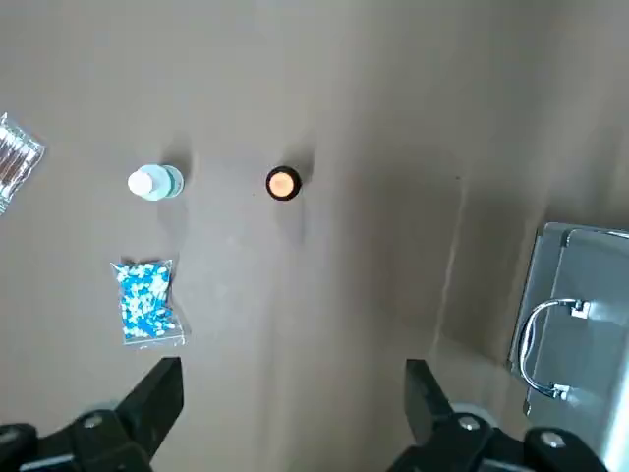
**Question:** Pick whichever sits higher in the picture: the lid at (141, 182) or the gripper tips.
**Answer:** the lid at (141, 182)

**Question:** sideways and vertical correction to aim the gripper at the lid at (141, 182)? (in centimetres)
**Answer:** left by 20.6, up by 8.3

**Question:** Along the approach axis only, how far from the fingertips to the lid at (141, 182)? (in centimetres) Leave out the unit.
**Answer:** 30.5

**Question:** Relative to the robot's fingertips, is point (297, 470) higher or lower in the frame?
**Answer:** lower

